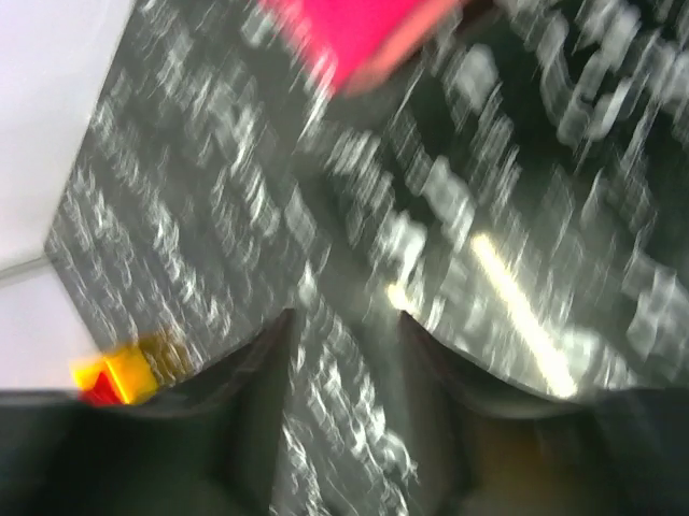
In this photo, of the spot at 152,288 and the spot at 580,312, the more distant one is the spot at 152,288.
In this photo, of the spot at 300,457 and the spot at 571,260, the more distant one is the spot at 300,457.
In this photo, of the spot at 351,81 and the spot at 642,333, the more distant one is the spot at 351,81.
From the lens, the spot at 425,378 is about 8.7 centimetres away.
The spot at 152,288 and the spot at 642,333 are 62.5 centimetres apart.
